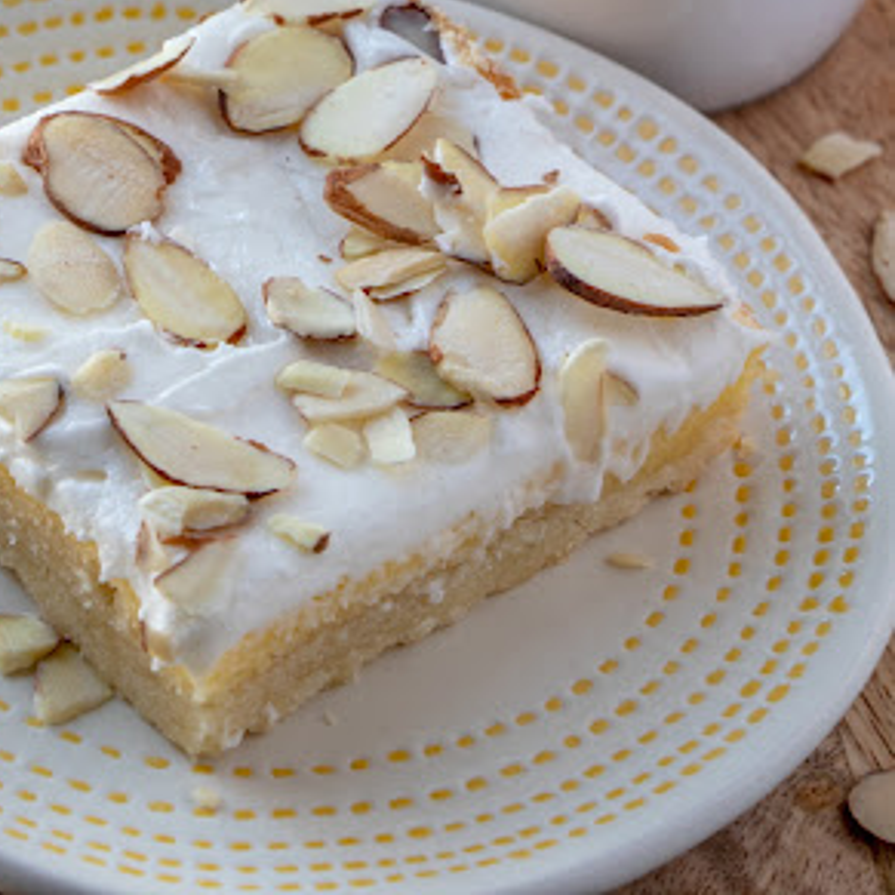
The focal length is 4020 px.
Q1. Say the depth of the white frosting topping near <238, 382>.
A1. Approx. 42 cm

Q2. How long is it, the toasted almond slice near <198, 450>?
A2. Approx. 2 cm

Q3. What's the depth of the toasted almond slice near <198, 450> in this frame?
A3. Approx. 41 cm

